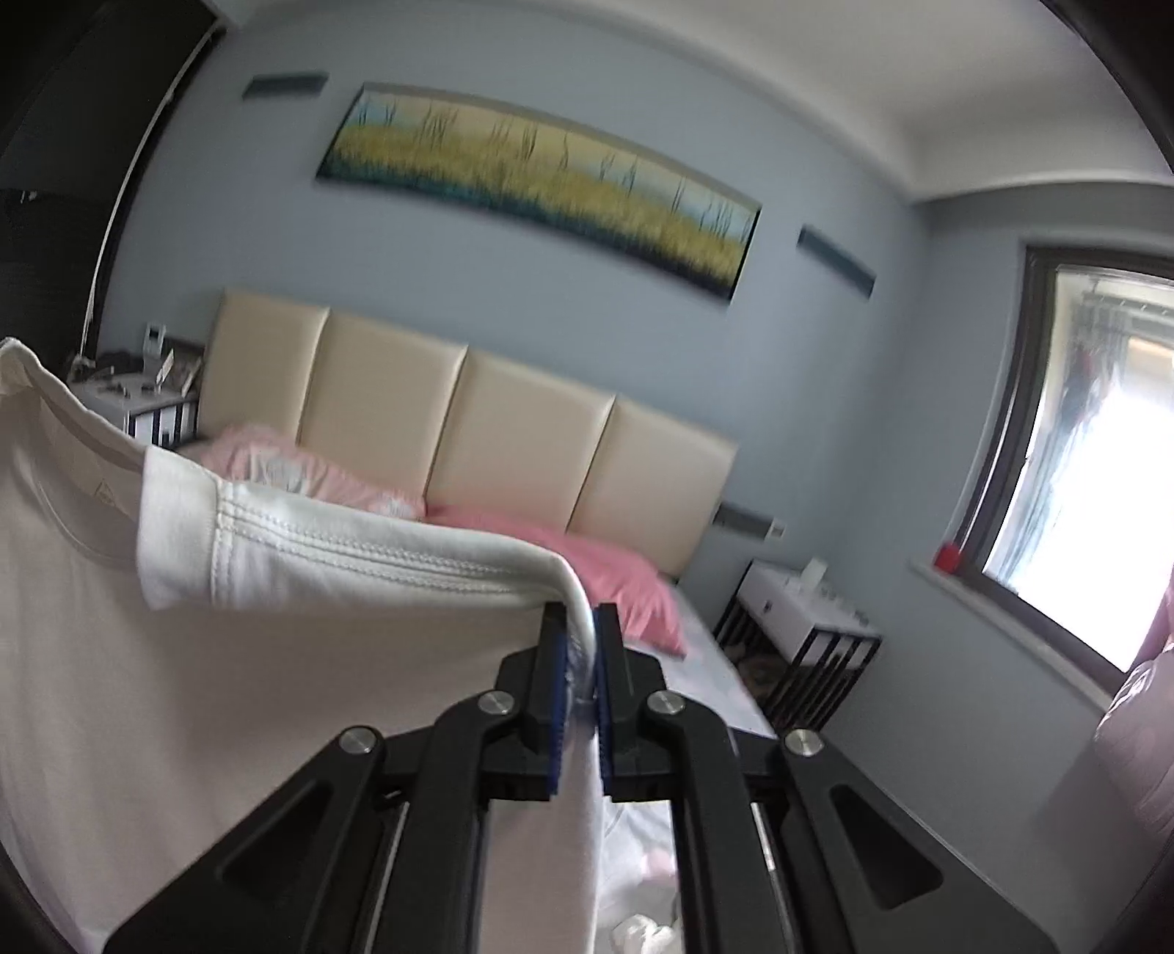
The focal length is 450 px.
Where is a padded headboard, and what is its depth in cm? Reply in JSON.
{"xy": [446, 422], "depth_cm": 128.9}
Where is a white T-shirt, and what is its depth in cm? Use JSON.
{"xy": [271, 621], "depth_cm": 10.5}
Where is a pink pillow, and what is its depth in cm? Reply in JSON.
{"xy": [613, 574], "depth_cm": 114.3}
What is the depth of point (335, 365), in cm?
116.5
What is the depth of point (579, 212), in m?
1.202
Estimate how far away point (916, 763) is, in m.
0.966
